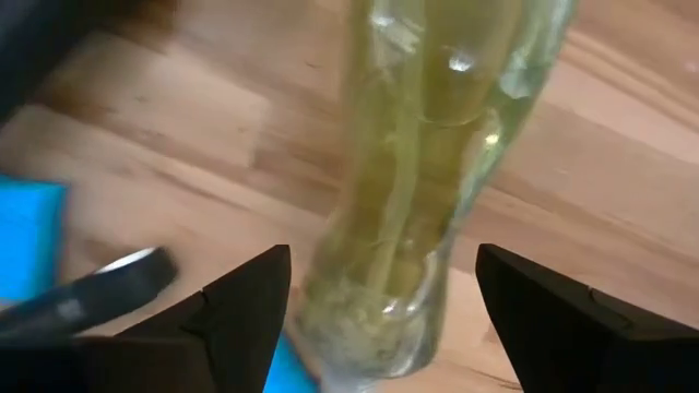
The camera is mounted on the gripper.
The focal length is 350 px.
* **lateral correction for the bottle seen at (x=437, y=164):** right
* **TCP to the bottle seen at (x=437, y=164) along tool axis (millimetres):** 53
